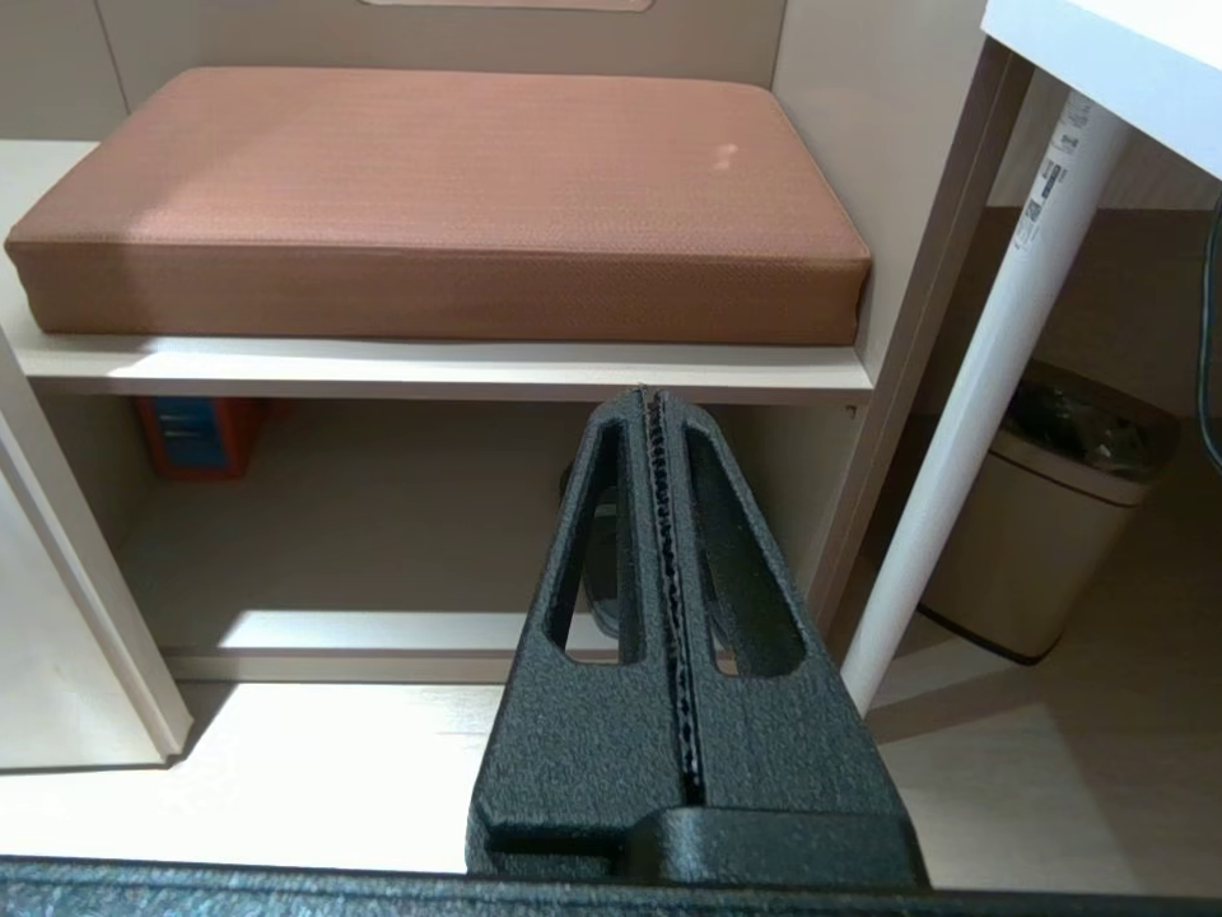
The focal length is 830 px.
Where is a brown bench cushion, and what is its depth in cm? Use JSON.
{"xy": [307, 201], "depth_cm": 65.6}
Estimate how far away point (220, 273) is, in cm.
63.4
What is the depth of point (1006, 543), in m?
0.863
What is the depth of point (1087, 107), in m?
0.438
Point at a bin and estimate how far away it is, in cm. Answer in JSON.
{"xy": [1082, 447], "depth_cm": 78.4}
